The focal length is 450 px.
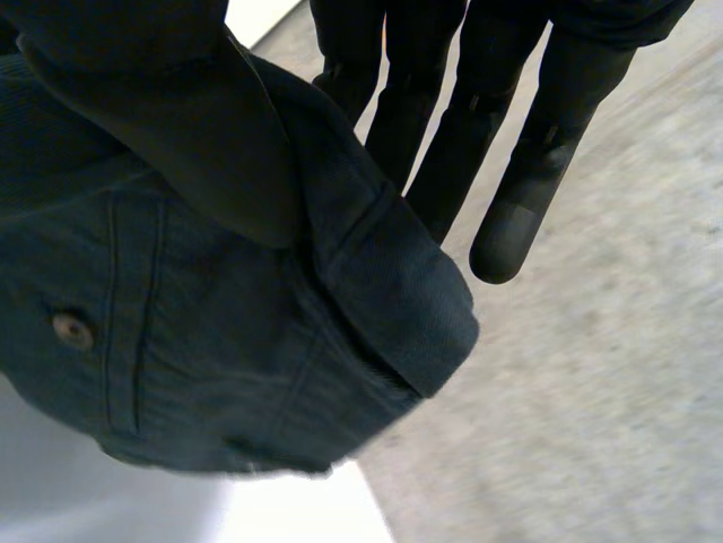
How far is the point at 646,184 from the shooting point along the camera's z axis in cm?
56.8

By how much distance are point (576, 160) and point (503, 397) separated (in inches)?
13.42

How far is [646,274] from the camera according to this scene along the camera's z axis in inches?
21.82

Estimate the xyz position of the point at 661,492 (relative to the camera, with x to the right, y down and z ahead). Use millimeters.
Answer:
(355, 262, 514)

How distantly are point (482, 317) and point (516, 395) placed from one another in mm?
113

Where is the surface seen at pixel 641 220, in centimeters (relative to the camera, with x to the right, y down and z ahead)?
(36.3, -6.1, 56.5)

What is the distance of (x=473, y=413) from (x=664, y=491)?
229mm

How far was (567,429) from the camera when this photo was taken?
0.565 m

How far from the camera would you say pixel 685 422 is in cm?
51.5

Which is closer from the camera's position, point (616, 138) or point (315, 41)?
point (616, 138)

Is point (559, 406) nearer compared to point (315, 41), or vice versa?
point (559, 406)

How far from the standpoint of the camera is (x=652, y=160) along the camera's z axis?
569 millimetres

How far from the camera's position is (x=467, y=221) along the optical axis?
66.0cm

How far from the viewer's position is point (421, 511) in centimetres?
62.4

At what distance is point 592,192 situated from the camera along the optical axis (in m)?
0.594

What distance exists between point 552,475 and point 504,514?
8.3 cm
